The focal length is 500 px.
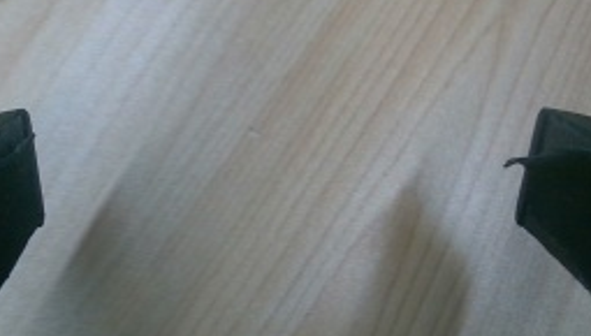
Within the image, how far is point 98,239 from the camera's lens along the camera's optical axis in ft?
0.349

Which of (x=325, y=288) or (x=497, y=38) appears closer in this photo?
(x=325, y=288)

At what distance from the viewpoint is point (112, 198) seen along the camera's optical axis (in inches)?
4.30

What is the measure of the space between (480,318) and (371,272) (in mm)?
24

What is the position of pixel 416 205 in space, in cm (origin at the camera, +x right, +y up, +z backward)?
(2.7, -0.8, -11.8)

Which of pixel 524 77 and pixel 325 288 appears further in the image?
pixel 524 77

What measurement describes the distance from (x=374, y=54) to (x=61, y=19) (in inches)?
3.14

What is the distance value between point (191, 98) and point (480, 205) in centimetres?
7.1

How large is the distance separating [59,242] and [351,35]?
0.280 feet

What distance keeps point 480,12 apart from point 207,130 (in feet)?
0.258

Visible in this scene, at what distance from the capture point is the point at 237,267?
0.357ft

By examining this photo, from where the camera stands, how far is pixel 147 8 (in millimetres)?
124

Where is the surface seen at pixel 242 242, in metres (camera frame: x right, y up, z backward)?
(-0.012, -0.016, -0.111)

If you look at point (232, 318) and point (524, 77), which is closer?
point (232, 318)

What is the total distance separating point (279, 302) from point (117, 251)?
3.6cm

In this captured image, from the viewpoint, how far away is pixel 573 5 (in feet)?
0.458

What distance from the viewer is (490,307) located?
11.4 cm

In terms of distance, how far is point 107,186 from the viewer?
0.110 m

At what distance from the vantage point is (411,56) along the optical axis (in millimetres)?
129

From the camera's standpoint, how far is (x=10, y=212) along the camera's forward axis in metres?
0.076

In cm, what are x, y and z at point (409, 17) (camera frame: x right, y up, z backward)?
(2.9, 3.9, -13.2)
